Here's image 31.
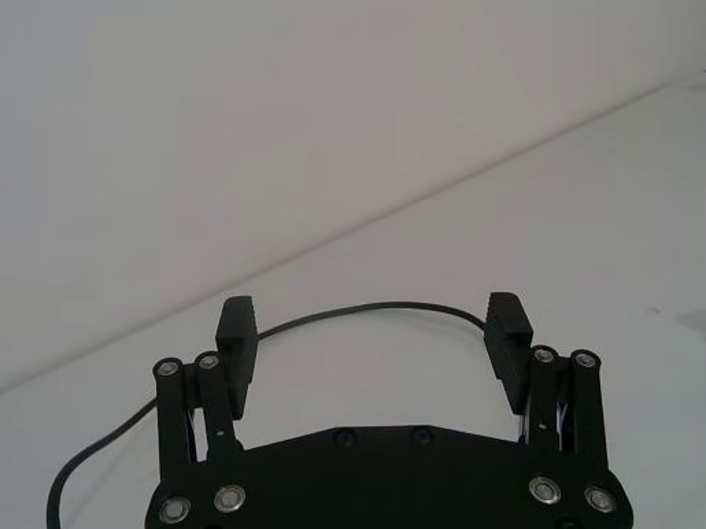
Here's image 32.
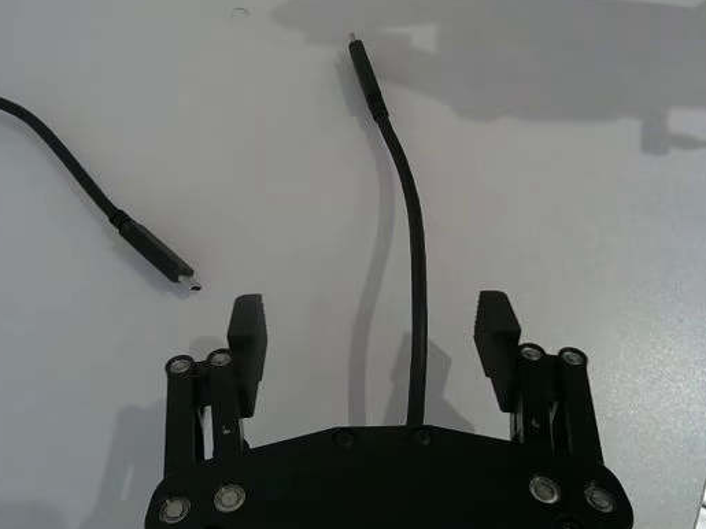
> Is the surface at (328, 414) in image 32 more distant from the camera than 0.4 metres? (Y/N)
N
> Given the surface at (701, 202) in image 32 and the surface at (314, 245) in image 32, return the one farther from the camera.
the surface at (701, 202) in image 32
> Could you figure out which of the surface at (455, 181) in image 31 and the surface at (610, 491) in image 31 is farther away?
the surface at (455, 181) in image 31
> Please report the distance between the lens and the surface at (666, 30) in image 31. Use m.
0.584 metres
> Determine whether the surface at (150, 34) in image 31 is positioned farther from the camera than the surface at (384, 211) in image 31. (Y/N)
N
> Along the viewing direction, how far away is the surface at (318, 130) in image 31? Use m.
0.415 metres
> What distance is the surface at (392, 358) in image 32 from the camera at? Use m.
0.181 metres
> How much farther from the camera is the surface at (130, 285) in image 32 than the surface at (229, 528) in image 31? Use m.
0.084 metres
